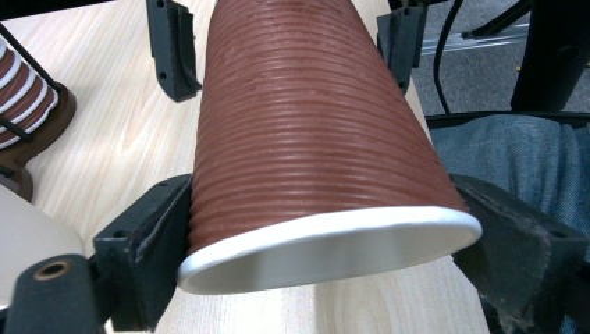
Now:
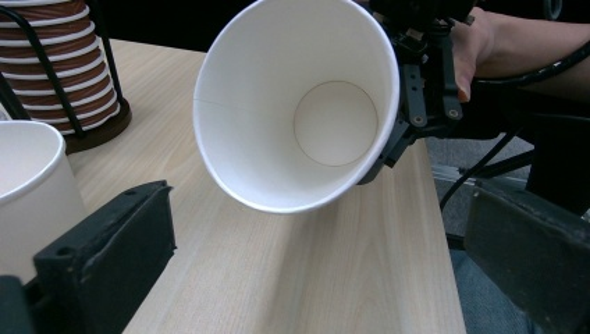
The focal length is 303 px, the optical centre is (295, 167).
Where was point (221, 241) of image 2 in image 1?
hidden
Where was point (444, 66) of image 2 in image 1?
out of view
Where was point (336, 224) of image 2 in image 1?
hidden
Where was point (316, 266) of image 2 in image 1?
hidden
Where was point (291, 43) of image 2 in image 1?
out of view
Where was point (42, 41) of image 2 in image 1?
out of view
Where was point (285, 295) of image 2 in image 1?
hidden
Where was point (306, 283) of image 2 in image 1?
hidden
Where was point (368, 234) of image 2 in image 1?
hidden
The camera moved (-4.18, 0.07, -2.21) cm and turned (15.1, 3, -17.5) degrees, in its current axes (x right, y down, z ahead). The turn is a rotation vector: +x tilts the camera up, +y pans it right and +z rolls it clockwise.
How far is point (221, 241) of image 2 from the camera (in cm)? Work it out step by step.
In image 1: hidden, so can't triangulate
Depth ≈ 23.1 cm
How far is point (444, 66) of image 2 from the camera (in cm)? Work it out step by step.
In image 1: out of view, so can't triangulate
Depth ≈ 18.8 cm
